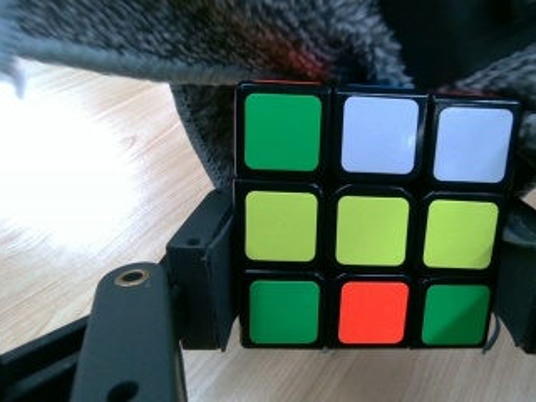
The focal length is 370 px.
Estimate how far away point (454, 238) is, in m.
0.08
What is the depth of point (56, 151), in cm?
24.8
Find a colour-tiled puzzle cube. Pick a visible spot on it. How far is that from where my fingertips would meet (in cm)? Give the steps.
Where the fingertips would meet: at (351, 207), depth ≈ 11.2 cm
Colour-tiled puzzle cube: at (376, 163), depth ≈ 8.0 cm
Forward = object depth - fingertip depth = 8.0 - 11.2 = -3.2 cm
Right of the fingertips ≈ 0.3 cm
Down from the fingertips ≈ -1.0 cm
Distance = sqrt(forward^2 + right^2 + down^2) = sqrt((-3.2)^2 + 0.3^2 + (-1.0)^2) = 3.4 cm
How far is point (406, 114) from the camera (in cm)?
7.7
